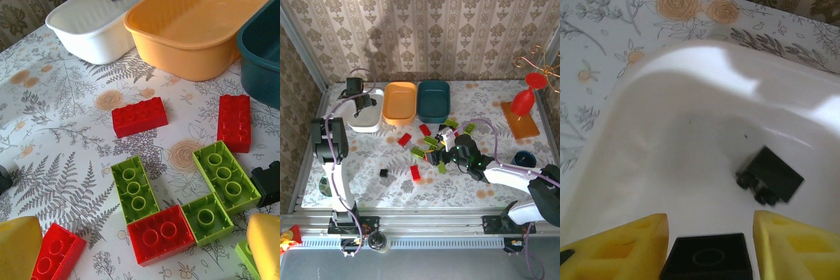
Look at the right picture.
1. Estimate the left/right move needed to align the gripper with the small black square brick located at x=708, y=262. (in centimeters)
Left by 0.1 centimeters
